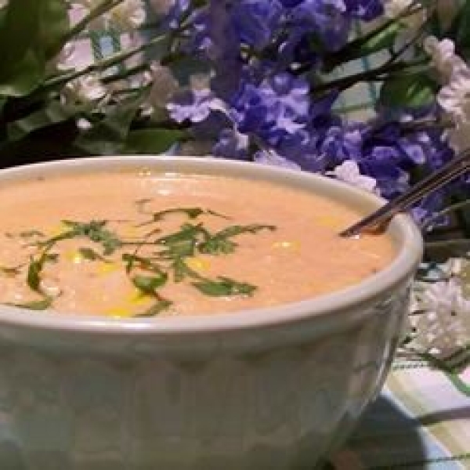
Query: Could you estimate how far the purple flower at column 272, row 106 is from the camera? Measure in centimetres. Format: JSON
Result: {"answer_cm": 58.0}
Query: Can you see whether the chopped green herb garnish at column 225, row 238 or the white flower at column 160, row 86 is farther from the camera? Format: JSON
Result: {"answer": "white flower"}
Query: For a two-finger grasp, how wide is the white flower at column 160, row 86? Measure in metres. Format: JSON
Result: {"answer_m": 0.013}
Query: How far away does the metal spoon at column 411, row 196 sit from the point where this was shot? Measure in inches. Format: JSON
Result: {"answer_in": 19.3}
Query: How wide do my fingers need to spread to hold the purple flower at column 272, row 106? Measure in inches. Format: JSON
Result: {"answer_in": 1.0}
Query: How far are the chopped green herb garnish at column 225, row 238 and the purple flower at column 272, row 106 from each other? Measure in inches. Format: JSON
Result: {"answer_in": 4.1}
